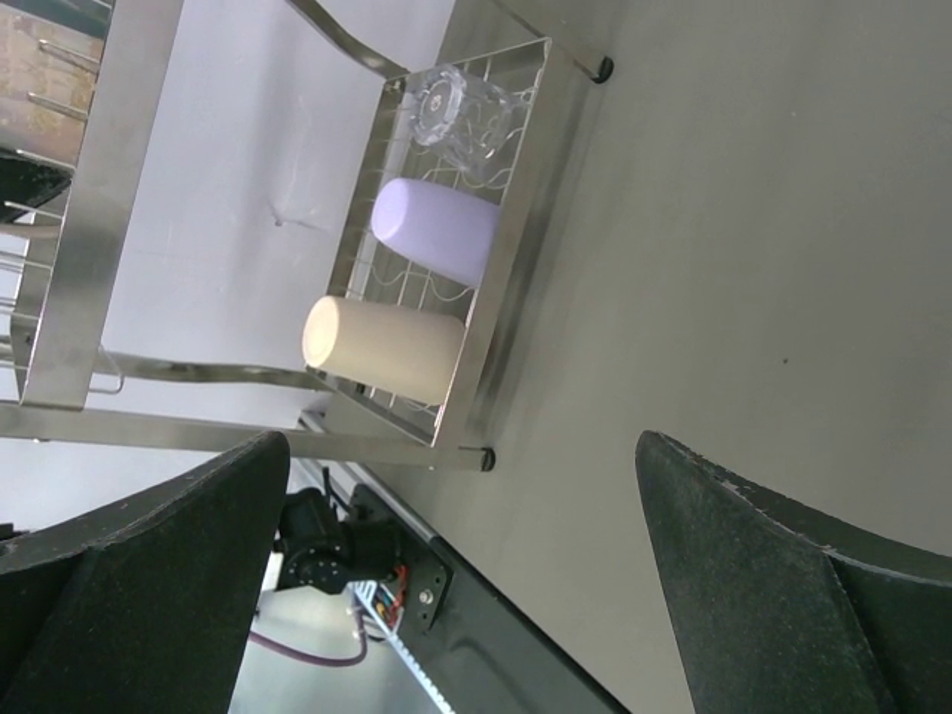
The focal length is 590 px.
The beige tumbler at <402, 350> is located 342 mm from the end effector's fingertips.
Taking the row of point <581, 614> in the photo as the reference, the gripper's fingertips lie above it.
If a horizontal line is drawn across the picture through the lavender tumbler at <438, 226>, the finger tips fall below it.
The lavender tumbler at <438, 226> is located 348 mm from the end effector's fingertips.
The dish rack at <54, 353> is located 291 mm from the end effector's fingertips.
